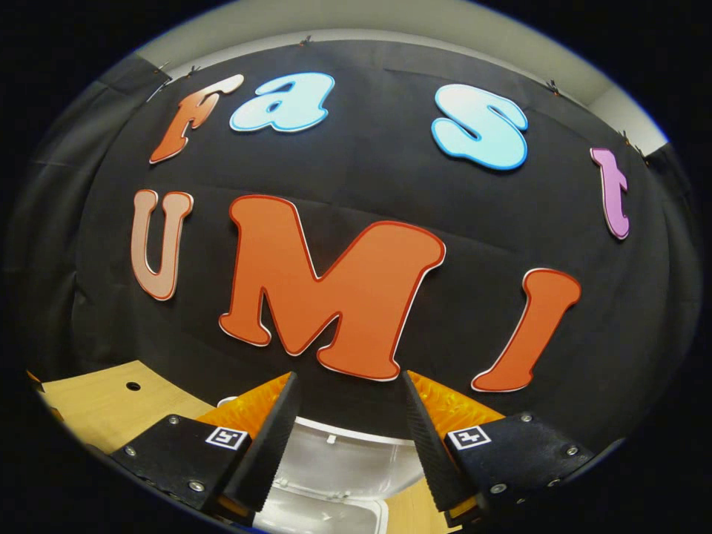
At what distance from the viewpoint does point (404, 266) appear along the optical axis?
0.352 m

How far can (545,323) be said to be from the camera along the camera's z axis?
0.310 metres

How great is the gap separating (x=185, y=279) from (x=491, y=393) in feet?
2.364

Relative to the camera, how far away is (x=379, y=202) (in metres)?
0.353

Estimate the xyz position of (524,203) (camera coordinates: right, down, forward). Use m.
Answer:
(0.277, -0.120, 0.305)

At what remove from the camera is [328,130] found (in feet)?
1.185

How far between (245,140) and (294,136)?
4.75 inches

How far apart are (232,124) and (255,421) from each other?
605 mm

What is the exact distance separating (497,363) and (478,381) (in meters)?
0.053

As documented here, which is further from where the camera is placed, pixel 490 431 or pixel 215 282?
pixel 215 282

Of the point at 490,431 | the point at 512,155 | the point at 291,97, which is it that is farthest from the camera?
the point at 291,97

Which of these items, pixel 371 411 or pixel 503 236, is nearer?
pixel 503 236

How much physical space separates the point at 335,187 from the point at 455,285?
0.259 meters

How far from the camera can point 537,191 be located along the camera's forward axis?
29.8cm

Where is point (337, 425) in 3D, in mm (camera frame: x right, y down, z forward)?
(-39, 405, 424)

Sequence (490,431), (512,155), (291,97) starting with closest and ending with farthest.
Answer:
(490,431) < (512,155) < (291,97)

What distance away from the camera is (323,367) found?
403 mm

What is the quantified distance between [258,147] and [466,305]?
19.64 inches

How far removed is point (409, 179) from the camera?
0.342 meters

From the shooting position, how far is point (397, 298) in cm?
35.9

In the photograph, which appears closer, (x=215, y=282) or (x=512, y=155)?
(x=512, y=155)

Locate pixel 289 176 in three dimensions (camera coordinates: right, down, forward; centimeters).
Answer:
(-11.5, -18.2, 37.8)

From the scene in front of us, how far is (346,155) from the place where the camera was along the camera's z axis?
0.358 m
